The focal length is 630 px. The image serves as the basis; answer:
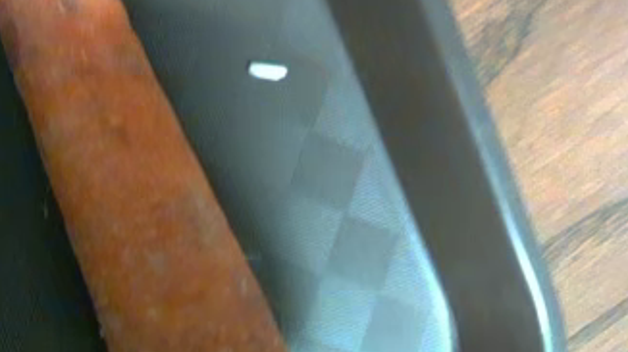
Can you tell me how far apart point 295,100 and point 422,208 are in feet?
0.111

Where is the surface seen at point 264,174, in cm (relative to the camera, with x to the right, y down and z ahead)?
(-1.0, 0.0, 12.1)

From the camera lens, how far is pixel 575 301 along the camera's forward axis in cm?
14.8

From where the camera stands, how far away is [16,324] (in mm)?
105

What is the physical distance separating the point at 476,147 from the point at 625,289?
5.6 cm

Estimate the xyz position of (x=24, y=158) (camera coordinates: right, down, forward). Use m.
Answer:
(-0.052, -0.003, 0.106)

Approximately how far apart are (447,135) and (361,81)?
0.020 m

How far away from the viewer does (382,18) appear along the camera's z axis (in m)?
0.128

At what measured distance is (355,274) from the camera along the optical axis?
127 mm

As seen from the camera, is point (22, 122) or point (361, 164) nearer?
point (22, 122)

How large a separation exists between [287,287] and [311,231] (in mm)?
12

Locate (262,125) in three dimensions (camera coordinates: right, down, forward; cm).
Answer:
(-1.0, -0.9, 12.1)

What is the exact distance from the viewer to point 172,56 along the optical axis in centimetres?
11.5

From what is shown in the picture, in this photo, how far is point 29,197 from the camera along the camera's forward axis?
0.107 metres

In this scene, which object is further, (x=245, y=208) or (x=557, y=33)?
(x=557, y=33)

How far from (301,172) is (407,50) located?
31mm

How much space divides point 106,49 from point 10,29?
0.017 meters

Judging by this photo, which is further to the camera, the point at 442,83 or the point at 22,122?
the point at 442,83

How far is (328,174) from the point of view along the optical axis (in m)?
0.126

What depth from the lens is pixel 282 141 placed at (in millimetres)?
122

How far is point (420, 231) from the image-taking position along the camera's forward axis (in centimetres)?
13.2
